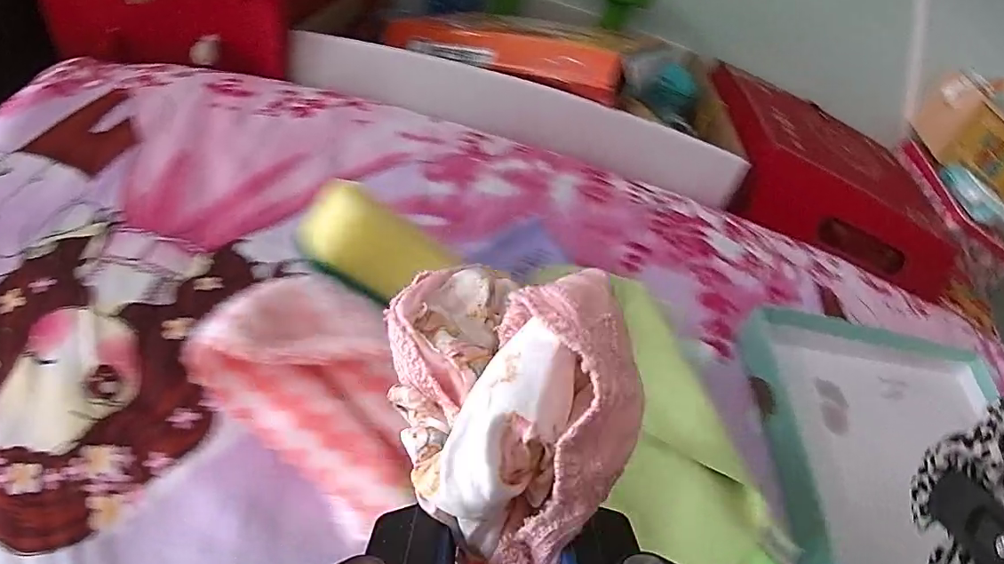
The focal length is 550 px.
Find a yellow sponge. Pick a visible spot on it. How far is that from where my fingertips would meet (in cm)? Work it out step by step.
Where the fingertips would meet: pixel (493, 469), depth: about 13.1 cm
Yellow sponge: pixel (373, 239), depth: about 19.2 cm
Ahead = object depth - fingertip depth = 19.2 - 13.1 = 6.1 cm
Right of the fingertips: about -4.3 cm
Down from the fingertips: about -6.6 cm
Straight-line distance = sqrt(ahead^2 + right^2 + down^2) = sqrt(6.1^2 + (-4.3)^2 + (-6.6)^2) = 10.0 cm
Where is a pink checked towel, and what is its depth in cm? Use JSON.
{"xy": [311, 390], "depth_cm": 20.2}
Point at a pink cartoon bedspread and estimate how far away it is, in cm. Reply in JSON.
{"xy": [53, 337], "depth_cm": 20.5}
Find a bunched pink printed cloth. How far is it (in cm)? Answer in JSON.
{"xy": [515, 409], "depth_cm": 8.6}
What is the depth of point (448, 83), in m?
0.415
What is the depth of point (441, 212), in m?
0.330
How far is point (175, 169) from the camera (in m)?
0.298
